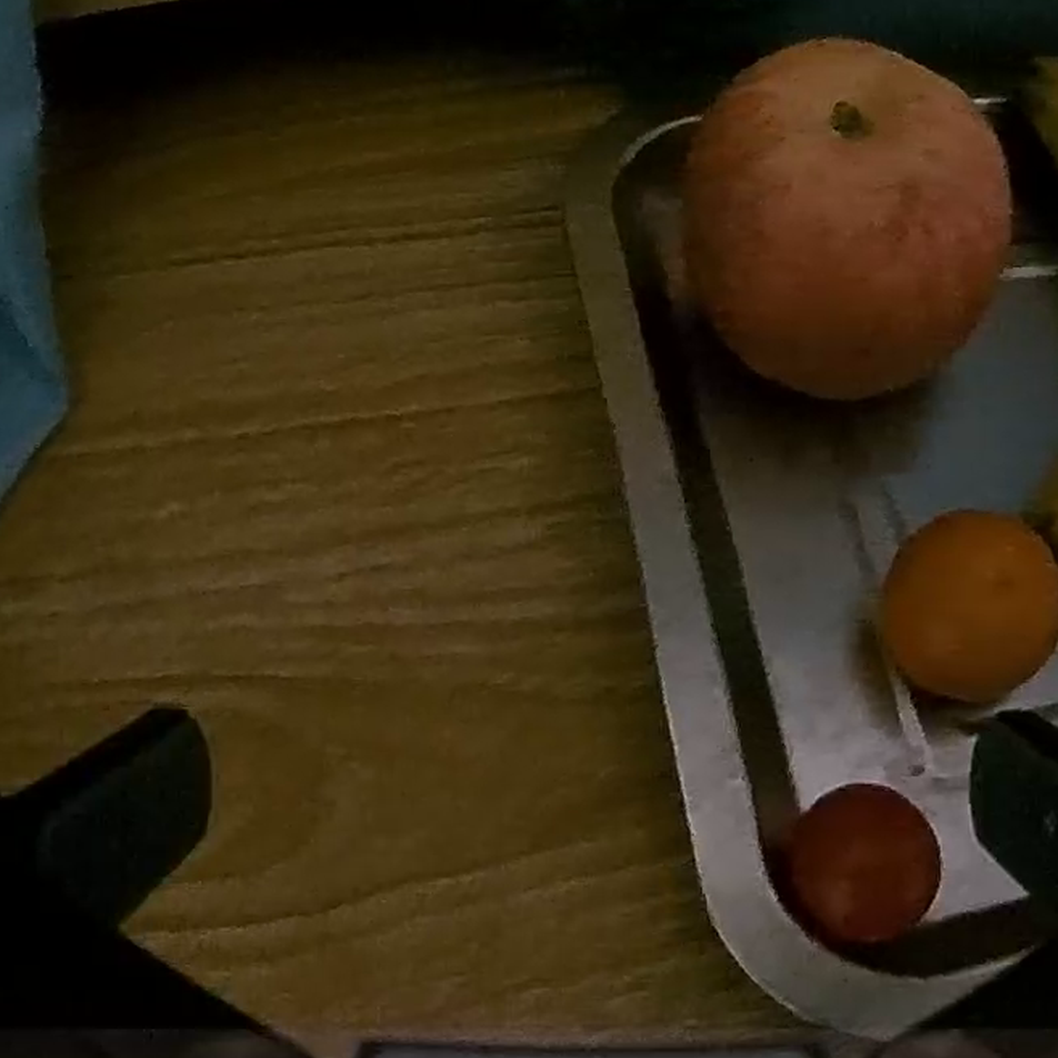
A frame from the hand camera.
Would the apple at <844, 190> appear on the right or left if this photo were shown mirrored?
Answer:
left
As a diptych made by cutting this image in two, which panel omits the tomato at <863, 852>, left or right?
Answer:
left
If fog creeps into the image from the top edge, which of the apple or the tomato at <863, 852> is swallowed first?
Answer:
the apple
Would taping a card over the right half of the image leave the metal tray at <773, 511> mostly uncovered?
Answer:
no
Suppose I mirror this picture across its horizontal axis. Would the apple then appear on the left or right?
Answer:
right
